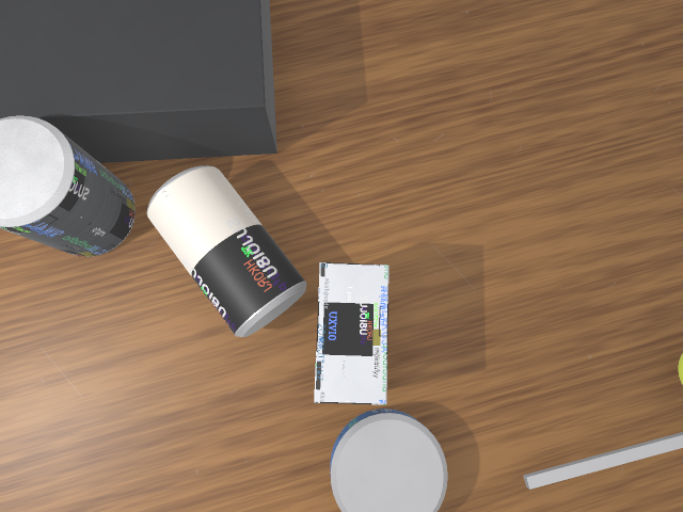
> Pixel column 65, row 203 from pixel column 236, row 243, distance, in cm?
about 11.0 cm
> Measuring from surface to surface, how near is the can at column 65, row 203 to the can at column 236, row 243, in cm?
about 2.4 cm
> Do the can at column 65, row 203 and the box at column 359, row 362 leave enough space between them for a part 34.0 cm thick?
nope
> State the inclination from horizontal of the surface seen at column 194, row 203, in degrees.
about 5 degrees
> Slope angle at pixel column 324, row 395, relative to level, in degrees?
about 0 degrees
